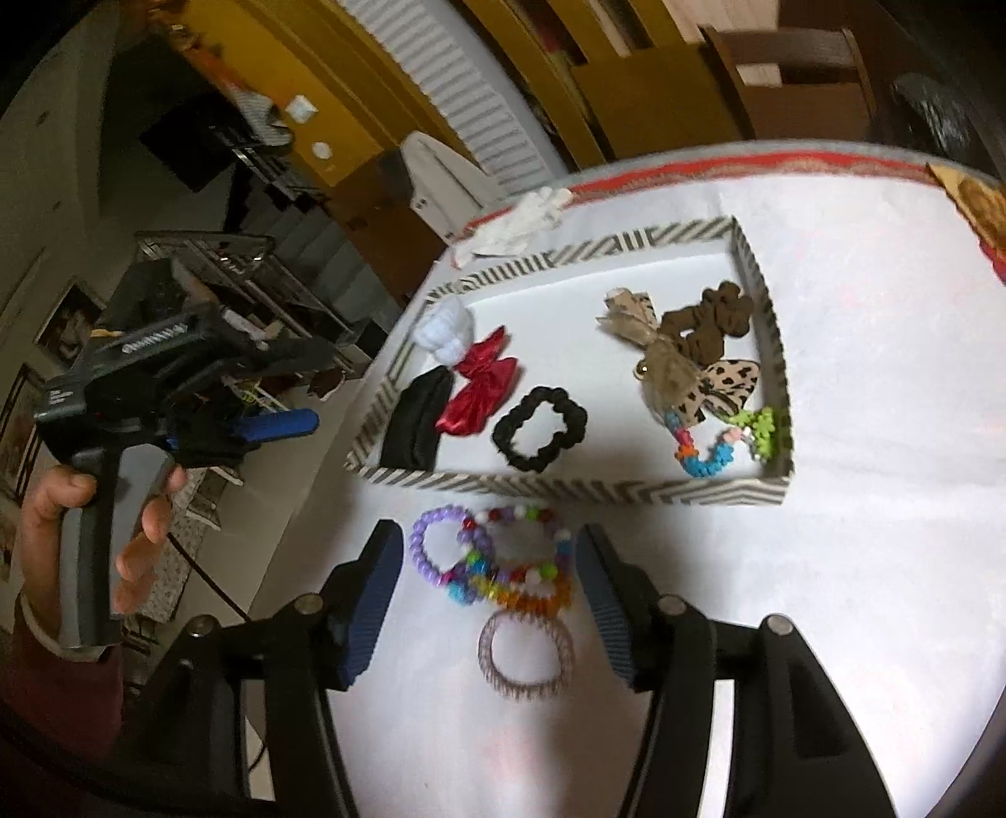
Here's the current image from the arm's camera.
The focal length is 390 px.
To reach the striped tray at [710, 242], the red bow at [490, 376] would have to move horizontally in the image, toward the right.
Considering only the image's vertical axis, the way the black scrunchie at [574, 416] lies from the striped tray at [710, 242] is down.
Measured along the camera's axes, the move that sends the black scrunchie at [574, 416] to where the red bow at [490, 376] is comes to 5.5 centimetres to the left, 3.3 centimetres up and 5.1 centimetres forward.
